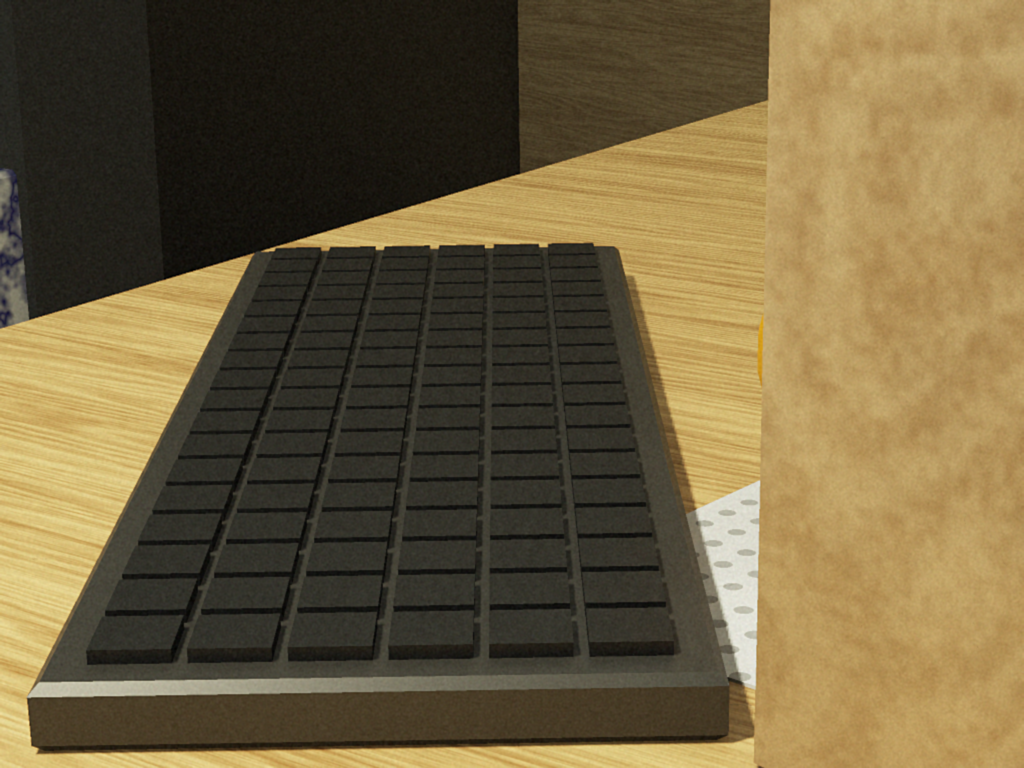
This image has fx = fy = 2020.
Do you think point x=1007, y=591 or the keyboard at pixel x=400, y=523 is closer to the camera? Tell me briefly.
Point x=1007, y=591 is nearer.
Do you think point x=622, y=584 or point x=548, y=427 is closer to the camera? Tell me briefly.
Point x=622, y=584 is nearer.
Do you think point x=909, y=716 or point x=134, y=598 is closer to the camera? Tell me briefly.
Point x=909, y=716 is nearer.
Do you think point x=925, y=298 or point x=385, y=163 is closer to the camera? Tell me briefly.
Point x=925, y=298 is nearer.
